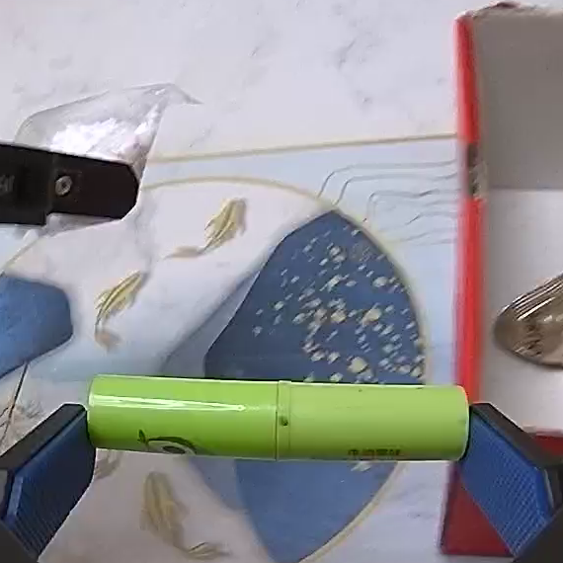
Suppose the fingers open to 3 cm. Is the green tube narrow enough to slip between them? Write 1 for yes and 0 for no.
1

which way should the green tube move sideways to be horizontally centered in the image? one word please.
right

